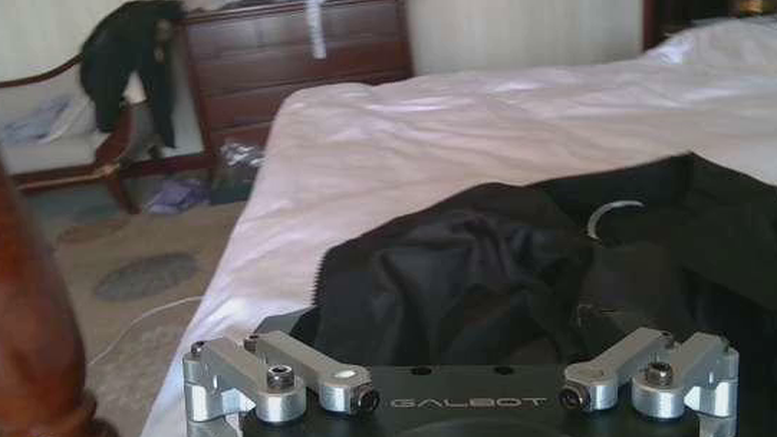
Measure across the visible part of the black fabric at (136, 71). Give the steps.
Actual span ≈ 39.5 cm
Edges: (81, 68), (169, 73)
Apparent span = √((169 − 81)² + (73 − 68)²) = 88 px
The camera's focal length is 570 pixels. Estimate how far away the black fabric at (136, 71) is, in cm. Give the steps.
Depth = focal length × actual span ÷ apparent span = 570 × 39.5 ÷ 88 = 255.9 cm
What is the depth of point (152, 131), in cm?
266.6
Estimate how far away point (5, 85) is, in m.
3.11
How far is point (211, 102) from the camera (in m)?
2.93
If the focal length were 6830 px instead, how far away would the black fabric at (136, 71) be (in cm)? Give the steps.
Depth = focal length × actual span ÷ apparent span = 6830 × 39.5 ÷ 88 = 3065.7 cm
